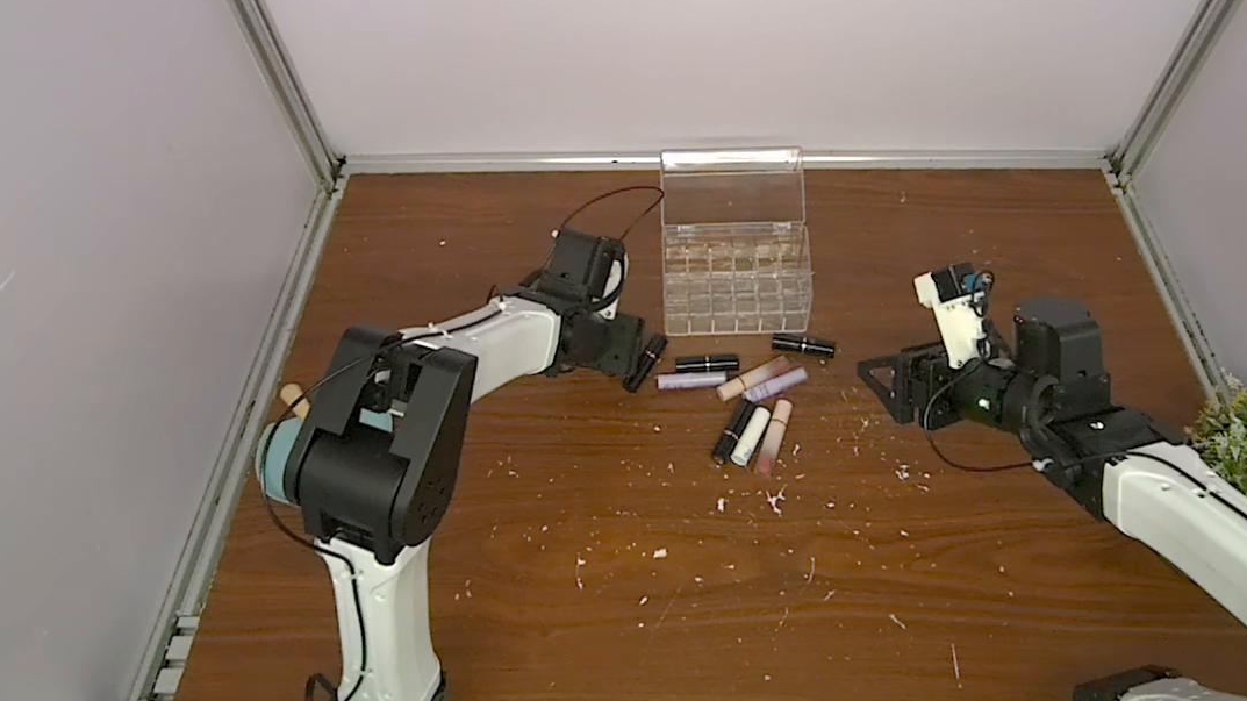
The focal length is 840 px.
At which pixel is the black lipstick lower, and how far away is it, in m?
(742, 409), 0.970 m
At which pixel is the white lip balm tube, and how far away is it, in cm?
(754, 424), 95.4 cm
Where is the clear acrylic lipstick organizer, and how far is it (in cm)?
(736, 242), 108.0 cm
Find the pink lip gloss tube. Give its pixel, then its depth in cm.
(776, 433), 94.5 cm
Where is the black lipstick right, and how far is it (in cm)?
(782, 340), 103.2 cm
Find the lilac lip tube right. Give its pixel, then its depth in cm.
(789, 379), 99.3 cm
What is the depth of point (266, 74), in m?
1.114
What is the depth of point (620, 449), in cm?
95.5
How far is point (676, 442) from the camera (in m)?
0.953
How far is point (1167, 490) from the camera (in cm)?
56.0
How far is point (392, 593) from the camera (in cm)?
57.2
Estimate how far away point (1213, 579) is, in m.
0.520
